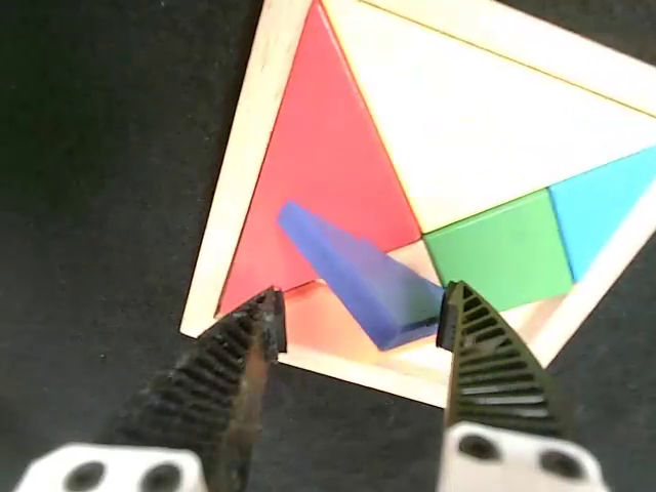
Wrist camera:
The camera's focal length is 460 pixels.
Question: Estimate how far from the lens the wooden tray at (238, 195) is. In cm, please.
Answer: Maybe 13.7 cm.

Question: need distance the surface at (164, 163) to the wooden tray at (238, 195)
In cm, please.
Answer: About 2.3 cm apart.

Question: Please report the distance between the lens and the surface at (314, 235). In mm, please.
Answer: I'd say 132 mm.

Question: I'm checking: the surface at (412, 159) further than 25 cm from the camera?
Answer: No.

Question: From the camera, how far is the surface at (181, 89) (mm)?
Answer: It's about 125 mm away.

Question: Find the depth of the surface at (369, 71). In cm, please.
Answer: Roughly 12.2 cm from the viewpoint.

